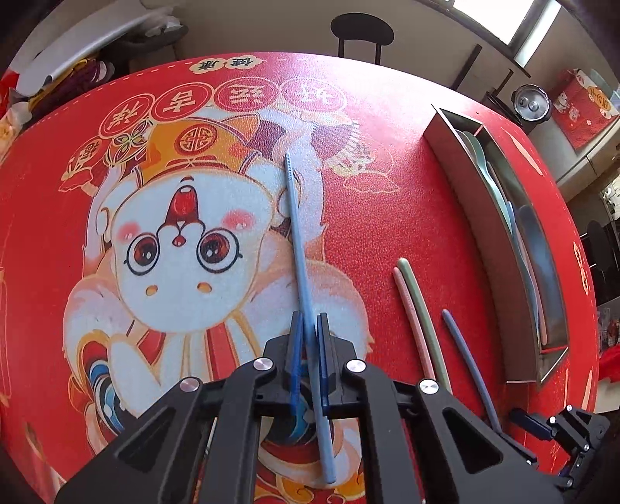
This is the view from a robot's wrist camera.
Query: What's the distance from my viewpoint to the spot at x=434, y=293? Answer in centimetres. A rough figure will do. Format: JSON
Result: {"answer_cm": 15}
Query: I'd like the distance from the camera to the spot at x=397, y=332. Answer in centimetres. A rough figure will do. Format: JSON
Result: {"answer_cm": 14}
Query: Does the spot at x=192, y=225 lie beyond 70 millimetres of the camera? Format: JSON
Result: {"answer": true}
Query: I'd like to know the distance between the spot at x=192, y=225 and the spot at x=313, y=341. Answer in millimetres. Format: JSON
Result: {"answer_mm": 105}
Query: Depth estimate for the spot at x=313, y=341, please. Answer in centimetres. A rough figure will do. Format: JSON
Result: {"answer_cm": 13}
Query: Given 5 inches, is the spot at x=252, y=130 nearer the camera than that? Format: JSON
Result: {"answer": false}
